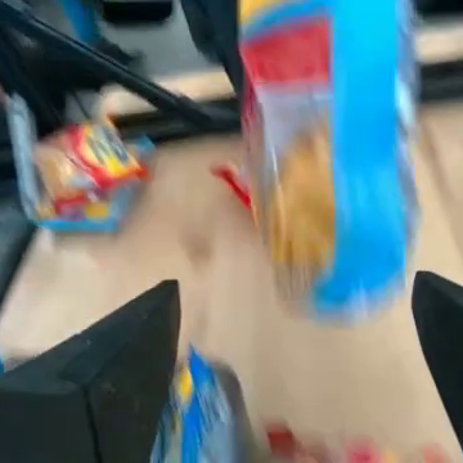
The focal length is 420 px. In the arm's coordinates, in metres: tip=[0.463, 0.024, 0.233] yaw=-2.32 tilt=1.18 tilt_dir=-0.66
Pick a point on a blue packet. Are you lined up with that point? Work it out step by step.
Blue packet: at (335, 167)
Going straight down, the gripper lands: below the image
Offset right in the image: about 0.015 m
Offset up in the image: about 0.007 m
Image right, in the arm's axes = (cos(yaw), sin(yaw)) = (cos(-2.32), sin(-2.32)) = (-0.681, -0.732)
Image up, in the arm's axes = (-sin(yaw), cos(yaw)) = (0.732, -0.681)
Move = offset right * image right + offset up * image up = 0.015 * (-0.681, -0.732) + 0.007 * (0.732, -0.681) = (-0.005, -0.016) m
New position = tip + move = (0.463, 0.024) + (-0.005, -0.016) = (0.458, 0.008) m
Length of the move = sqrt((-0.005)^2 + (-0.016)^2) = 0.017 m
Lined up (within 0.02 m)? 0.017 < 0.02, so yes
